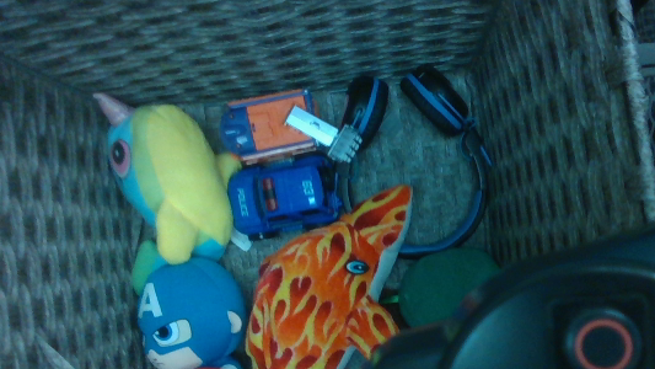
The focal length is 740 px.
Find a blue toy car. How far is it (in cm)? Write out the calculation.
Pixel: (277, 198)
Edges: (232, 207), (337, 186)
Size in the image = √((337 − 232)² + (207 − 186)²) = 107 px
Actual size ≈ 9.6 cm
Distance from the camera = focal length × actual size ÷ size in the image = 740 × 9.6 ÷ 107 = 66.4 cm
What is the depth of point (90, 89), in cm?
59.6
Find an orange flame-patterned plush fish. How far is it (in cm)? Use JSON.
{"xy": [317, 313], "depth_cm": 61.7}
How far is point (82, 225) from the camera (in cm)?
58.9
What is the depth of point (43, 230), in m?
0.536
